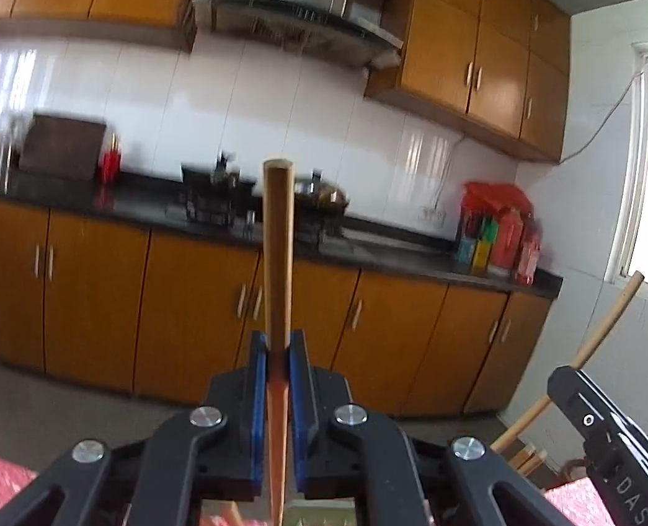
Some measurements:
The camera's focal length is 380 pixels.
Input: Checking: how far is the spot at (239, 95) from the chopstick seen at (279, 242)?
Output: approximately 1.81 meters
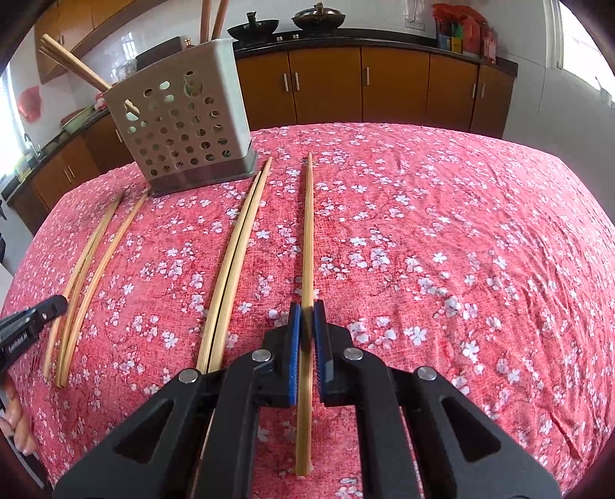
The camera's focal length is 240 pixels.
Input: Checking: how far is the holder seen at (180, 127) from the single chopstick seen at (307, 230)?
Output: approximately 0.16 meters
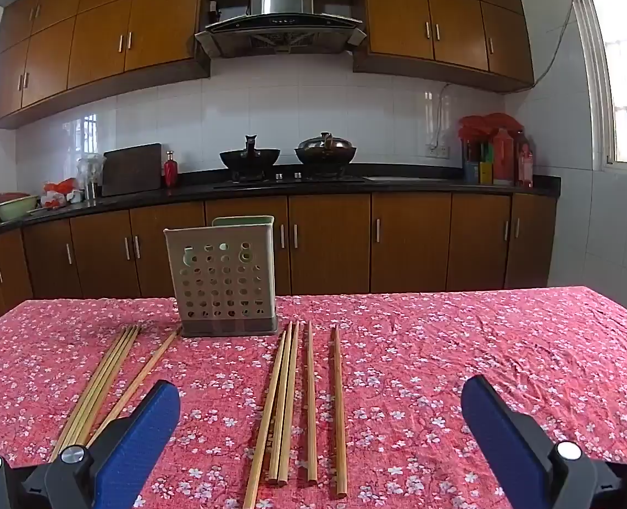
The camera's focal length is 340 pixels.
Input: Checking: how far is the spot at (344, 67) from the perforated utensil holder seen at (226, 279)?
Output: approximately 1.99 meters
